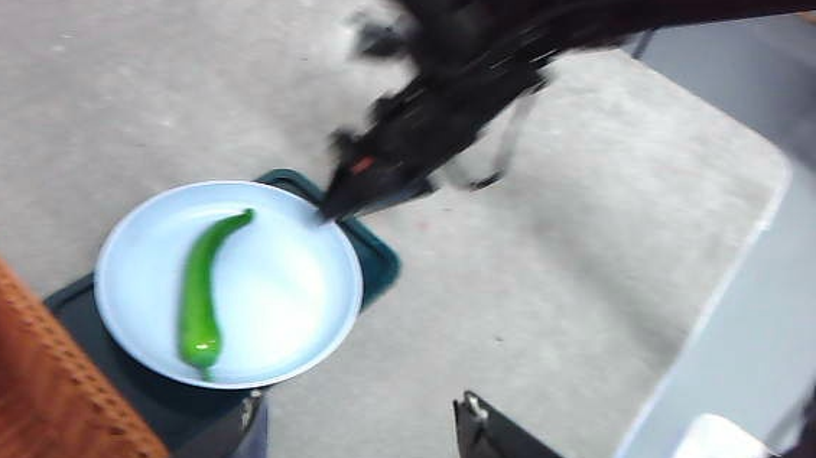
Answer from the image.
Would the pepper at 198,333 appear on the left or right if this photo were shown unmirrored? left
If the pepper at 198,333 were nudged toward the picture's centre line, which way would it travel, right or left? right
